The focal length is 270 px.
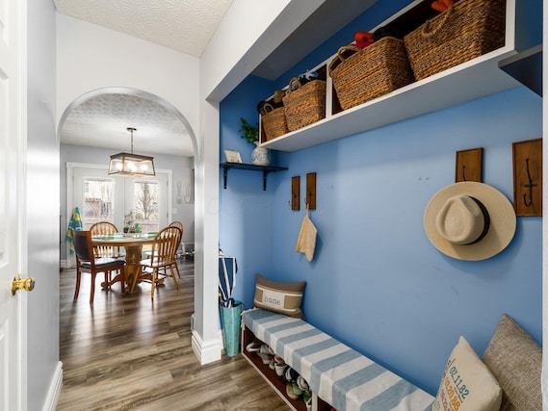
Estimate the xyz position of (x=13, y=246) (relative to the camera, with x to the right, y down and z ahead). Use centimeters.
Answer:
(-96, 15, 95)

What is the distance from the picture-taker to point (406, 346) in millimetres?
1443

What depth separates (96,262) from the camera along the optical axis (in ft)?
11.9

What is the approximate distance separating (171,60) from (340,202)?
5.61 feet

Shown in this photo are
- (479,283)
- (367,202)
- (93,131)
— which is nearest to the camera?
(479,283)

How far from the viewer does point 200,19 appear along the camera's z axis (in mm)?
1753

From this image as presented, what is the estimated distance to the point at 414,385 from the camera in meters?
1.37

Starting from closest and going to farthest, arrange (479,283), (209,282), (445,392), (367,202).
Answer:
(445,392) → (479,283) → (367,202) → (209,282)

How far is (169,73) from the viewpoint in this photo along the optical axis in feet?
6.80

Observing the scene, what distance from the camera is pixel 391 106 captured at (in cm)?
129

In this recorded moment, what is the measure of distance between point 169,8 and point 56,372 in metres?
2.44

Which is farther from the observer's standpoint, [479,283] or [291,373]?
[291,373]

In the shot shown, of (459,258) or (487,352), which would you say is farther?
(459,258)

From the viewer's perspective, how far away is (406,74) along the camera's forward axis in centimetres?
121

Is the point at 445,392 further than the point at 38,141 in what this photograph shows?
No

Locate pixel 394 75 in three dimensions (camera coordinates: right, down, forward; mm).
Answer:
(525, -569, 1182)

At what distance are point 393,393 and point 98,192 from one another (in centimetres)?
624

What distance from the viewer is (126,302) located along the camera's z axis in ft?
11.2

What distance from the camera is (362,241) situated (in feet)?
5.55

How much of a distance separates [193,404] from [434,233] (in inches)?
68.2

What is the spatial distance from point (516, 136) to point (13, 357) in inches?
82.1

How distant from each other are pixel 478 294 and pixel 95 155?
653 cm

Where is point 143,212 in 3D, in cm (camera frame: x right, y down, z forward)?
(-303, 16, 612)
